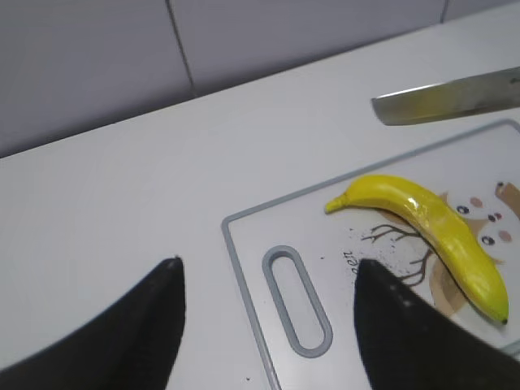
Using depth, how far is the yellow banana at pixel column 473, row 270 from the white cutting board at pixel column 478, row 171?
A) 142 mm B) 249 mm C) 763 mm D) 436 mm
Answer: A
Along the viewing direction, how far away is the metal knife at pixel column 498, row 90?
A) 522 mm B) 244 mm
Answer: A
